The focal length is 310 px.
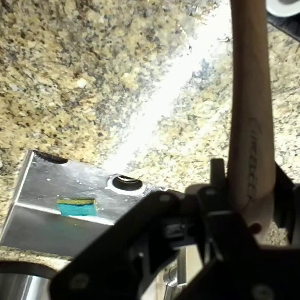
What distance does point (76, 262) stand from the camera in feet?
0.296

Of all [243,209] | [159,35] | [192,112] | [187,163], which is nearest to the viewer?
[243,209]

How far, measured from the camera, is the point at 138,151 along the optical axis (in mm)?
545

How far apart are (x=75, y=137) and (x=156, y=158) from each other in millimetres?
144

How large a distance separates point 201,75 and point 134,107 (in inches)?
4.47

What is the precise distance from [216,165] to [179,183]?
0.471m

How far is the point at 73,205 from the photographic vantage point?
100.8 cm

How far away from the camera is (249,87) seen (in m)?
0.141

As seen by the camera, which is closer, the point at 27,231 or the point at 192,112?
the point at 192,112

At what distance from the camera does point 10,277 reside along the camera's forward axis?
0.955 metres

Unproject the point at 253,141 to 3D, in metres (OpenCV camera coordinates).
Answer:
(0.047, -0.004, 0.135)

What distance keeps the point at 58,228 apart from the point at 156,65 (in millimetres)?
808

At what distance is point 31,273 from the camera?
0.972 metres

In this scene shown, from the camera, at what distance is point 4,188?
2.166 ft

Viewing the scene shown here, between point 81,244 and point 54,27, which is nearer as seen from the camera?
point 54,27

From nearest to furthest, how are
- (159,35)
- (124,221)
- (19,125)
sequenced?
1. (124,221)
2. (159,35)
3. (19,125)

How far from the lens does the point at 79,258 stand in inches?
3.62

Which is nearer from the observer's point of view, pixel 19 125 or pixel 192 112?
pixel 192 112

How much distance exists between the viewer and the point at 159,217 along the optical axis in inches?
4.30

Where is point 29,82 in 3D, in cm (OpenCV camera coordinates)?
(-16.2, -9.1, 44.0)

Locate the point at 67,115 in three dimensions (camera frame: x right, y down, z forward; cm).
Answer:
(-12.4, -5.2, 48.6)

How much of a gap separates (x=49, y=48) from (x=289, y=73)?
312 mm

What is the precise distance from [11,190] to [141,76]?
40.7cm
